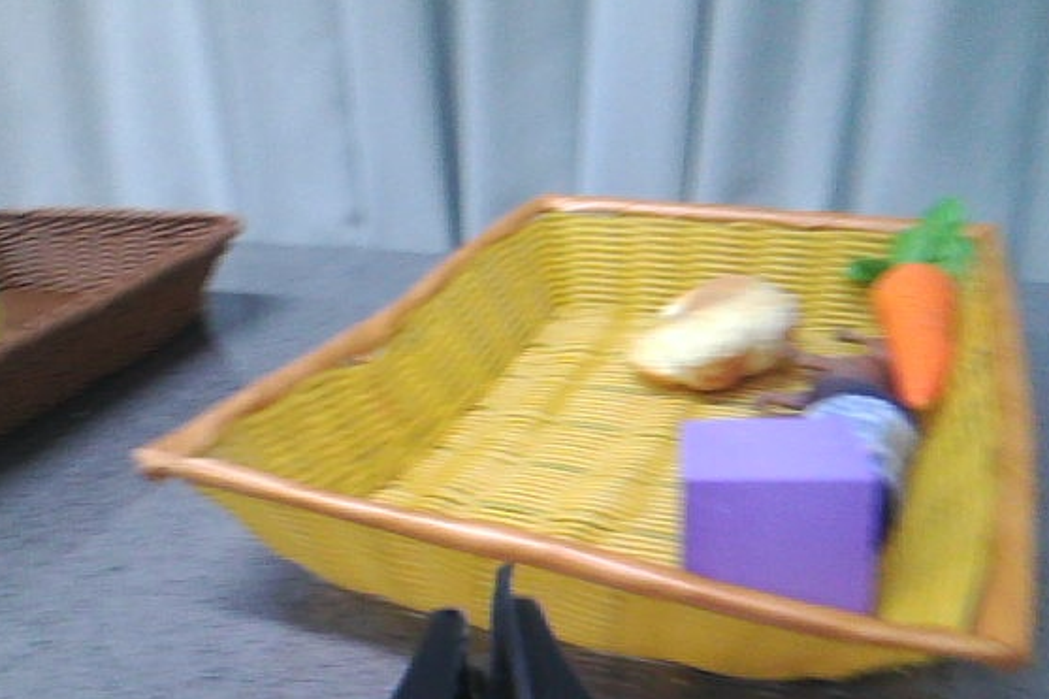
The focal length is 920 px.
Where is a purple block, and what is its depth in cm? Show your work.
Location: (782, 492)
Edges: (686, 515), (878, 515)
Size in pixels = 878 - 686 = 192 px
True size ≈ 5.8 cm
Depth = focal length · true size / size in pixels = 920 · 5.8 / 192 = 27.8 cm
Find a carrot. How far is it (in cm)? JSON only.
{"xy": [916, 285], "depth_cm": 47.8}
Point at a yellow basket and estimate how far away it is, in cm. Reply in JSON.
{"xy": [477, 430], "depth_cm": 48.5}
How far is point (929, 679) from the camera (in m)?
0.321
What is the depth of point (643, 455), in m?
0.456
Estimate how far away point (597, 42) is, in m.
0.695
